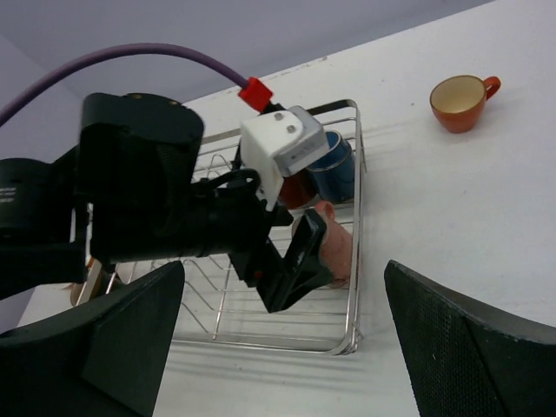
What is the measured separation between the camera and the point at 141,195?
0.702 ft

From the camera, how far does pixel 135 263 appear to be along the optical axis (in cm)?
63.1

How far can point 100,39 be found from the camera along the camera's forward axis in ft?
2.49

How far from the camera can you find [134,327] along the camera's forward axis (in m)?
0.10

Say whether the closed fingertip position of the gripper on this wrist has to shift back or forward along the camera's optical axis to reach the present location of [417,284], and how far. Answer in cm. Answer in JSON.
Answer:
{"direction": "back", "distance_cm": 4.0}

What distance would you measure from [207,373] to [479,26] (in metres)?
0.67

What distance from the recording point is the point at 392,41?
2.006 ft

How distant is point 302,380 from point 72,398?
0.37 metres

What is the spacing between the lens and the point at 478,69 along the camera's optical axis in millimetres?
497

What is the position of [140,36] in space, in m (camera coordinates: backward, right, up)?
(-0.738, -0.316, 0.388)

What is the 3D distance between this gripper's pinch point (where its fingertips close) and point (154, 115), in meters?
0.12

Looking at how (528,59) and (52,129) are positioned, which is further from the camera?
(52,129)

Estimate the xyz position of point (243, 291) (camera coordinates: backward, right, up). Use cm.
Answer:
(-49.9, -6.0, -11.3)

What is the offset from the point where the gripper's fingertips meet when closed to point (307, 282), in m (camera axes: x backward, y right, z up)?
(-0.169, 0.023, -0.046)

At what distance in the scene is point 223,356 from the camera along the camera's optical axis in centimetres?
46.2

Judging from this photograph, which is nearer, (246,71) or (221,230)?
(221,230)

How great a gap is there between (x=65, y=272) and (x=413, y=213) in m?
0.38

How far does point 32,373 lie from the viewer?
6.0cm

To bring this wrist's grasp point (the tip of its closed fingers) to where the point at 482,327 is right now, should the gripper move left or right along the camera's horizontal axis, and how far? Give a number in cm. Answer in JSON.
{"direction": "right", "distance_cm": 4.4}

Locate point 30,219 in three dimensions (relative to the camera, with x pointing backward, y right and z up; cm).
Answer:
(-20.1, -15.1, -0.3)

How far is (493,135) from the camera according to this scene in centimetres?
43.7

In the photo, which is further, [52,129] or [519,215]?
[52,129]

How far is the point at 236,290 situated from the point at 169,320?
38.4 centimetres

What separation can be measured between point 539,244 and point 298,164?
289 millimetres

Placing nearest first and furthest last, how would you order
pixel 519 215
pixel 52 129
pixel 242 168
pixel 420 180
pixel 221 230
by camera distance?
pixel 221 230 → pixel 242 168 → pixel 519 215 → pixel 420 180 → pixel 52 129

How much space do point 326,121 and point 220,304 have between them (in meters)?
0.35

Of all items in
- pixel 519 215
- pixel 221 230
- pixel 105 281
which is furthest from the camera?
pixel 105 281
